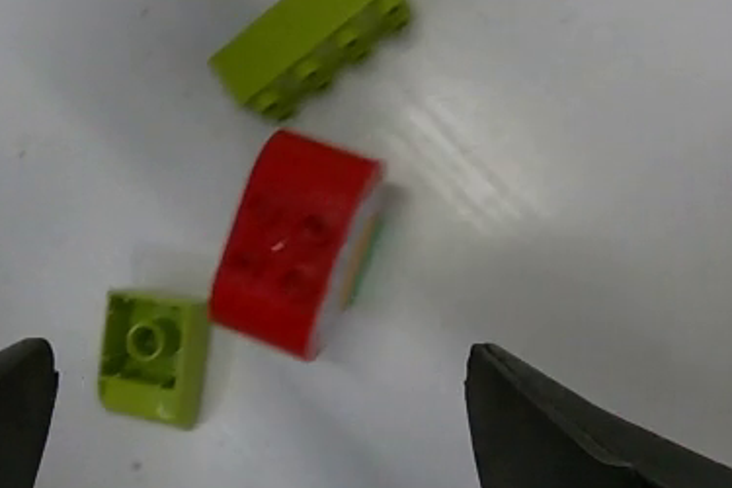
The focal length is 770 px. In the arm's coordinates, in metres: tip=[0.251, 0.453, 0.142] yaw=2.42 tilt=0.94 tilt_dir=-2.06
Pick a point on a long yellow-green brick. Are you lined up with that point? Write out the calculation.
Long yellow-green brick: at (313, 22)
Going straight down, the gripper lands at: (375, 330)
Error right in the image ≈ -0.012 m
Error up in the image ≈ 0.096 m
Image right, in the arm's axes = (cos(yaw), sin(yaw)) = (cos(2.42), sin(2.42)) = (-0.751, 0.661)
Image up, in the arm's axes = (-sin(yaw), cos(yaw)) = (-0.661, -0.751)
Move = error right × image right + error up × image up = -0.012 × (-0.751, 0.661) + 0.096 × (-0.661, -0.751) = (-0.054, -0.080) m
Goal = tip + move = (0.251, 0.453) + (-0.054, -0.080) = (0.197, 0.373) m
Length of the move = √((-0.054)² + (-0.080)²) = 0.097 m
Lined up (within 0.02 m)? 0.097 ≥ 0.02, so no
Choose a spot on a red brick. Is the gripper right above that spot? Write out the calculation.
Red brick: at (293, 270)
Going straight down, the gripper lands at: (375, 330)
Error right in the image ≈ -0.010 m
Error up in the image ≈ 0.019 m
Image right, in the arm's axes = (cos(yaw), sin(yaw)) = (cos(2.42), sin(2.42)) = (-0.751, 0.661)
Image up, in the arm's axes = (-sin(yaw), cos(yaw)) = (-0.661, -0.751)
Move = error right × image right + error up × image up = -0.010 × (-0.751, 0.661) + 0.019 × (-0.661, -0.751) = (-0.005, -0.021) m
Goal = tip + move = (0.251, 0.453) + (-0.005, -0.021) = (0.246, 0.432) m
Length of the move = √((-0.005)² + (-0.021)²) = 0.022 m
Lined up (within 0.02 m)? 0.022 ≥ 0.02, so no
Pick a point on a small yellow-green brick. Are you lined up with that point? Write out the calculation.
Small yellow-green brick: at (157, 356)
Going straight down, the gripper lands at: (375, 330)
Error right in the image ≈ -0.071 m
Error up in the image ≈ -0.009 m
Image right, in the arm's axes = (cos(yaw), sin(yaw)) = (cos(2.42), sin(2.42)) = (-0.751, 0.661)
Image up, in the arm's axes = (-sin(yaw), cos(yaw)) = (-0.661, -0.751)
Move = error right × image right + error up × image up = -0.071 × (-0.751, 0.661) + (-0.009) × (-0.661, -0.751) = (0.059, -0.040) m
Goal = tip + move = (0.251, 0.453) + (0.059, -0.040) = (0.310, 0.413) m
Length of the move = √(0.059² + (-0.040)²) = 0.071 m
Lined up (within 0.02 m)? 0.071 ≥ 0.02, so no
